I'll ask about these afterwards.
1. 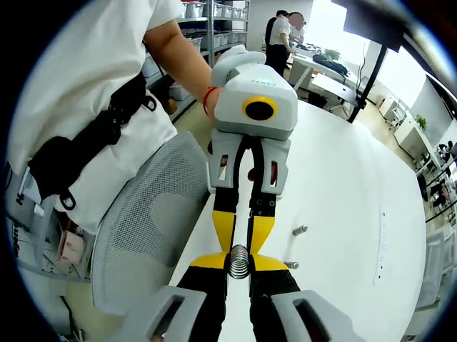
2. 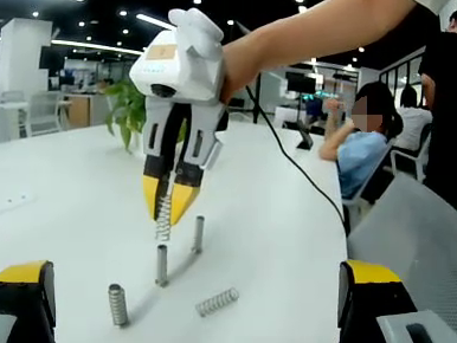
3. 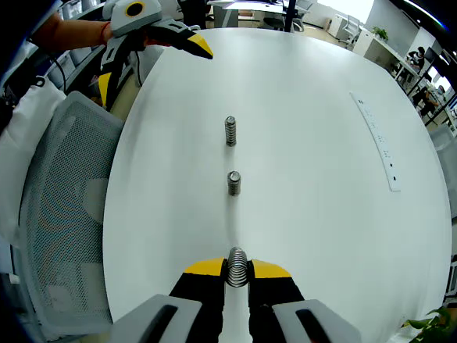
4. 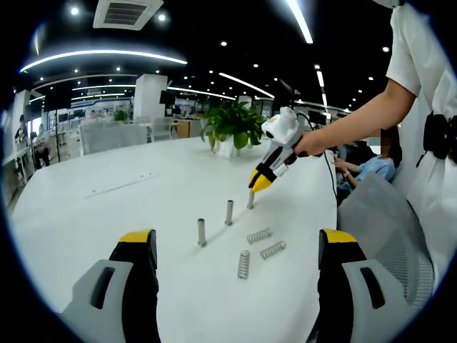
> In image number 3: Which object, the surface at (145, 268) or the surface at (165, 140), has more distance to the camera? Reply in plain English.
The surface at (165, 140) is further away.
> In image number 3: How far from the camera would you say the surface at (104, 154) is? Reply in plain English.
It's 27.0cm away.
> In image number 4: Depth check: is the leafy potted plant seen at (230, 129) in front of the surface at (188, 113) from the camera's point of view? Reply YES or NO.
YES
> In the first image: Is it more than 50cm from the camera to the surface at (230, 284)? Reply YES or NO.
NO
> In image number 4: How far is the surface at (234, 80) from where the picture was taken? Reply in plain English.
Its depth is about 534.6cm.
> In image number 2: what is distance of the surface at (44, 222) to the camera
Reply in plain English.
It's 33.9cm away.
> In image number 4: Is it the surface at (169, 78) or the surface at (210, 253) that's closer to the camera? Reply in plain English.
It looks like the surface at (210, 253) is nearer.
